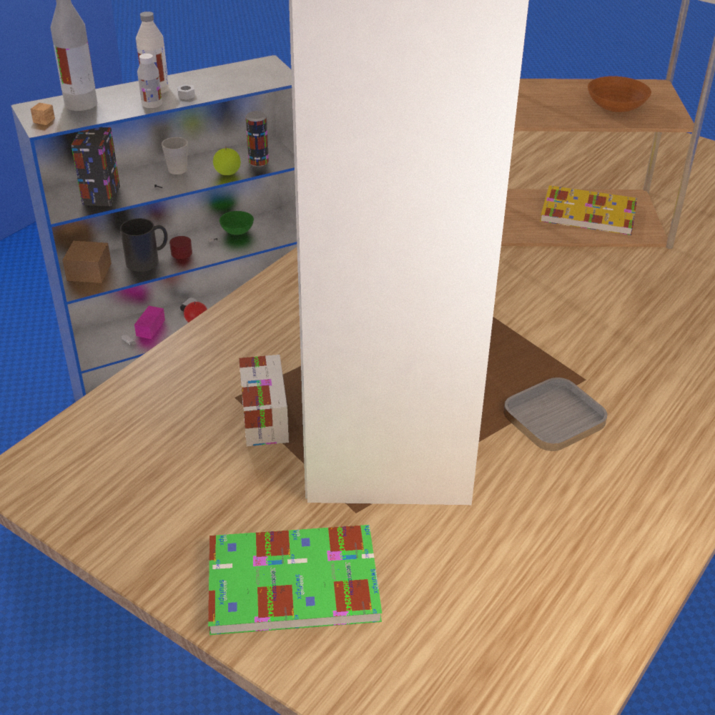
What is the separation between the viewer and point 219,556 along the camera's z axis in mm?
1365

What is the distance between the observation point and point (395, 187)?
3.763 ft

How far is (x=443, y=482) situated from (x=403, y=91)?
1.909 feet

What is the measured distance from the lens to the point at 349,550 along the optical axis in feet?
4.51

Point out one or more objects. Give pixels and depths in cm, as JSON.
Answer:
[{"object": "book", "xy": [589, 209], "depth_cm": 205.5}]

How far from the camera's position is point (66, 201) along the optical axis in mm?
2527

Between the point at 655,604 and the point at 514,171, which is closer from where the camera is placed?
the point at 655,604

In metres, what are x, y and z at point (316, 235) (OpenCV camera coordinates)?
(-0.047, -0.140, 1.187)

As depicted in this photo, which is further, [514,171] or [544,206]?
[514,171]

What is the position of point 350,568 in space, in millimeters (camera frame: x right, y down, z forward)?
(-9, 275, 1351)

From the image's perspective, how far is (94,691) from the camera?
225.1 cm

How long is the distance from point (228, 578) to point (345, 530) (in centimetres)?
17.2

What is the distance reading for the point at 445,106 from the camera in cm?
108.6

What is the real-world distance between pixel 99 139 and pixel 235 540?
136.4 cm

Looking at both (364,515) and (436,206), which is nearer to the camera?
(436,206)

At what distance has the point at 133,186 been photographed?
8.485 ft

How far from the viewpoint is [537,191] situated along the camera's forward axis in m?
2.14

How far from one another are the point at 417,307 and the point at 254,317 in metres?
0.61
